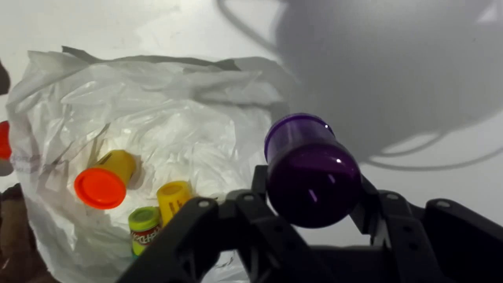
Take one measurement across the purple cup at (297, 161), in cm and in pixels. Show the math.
Actual span ≈ 6.5 cm
Opposite edges: (271, 127), (341, 219)
Span in the image = √((341 − 271)² + (219 − 127)²) = 116 px
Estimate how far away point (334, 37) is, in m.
0.28
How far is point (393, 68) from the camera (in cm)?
29.2
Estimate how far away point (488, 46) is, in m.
0.28
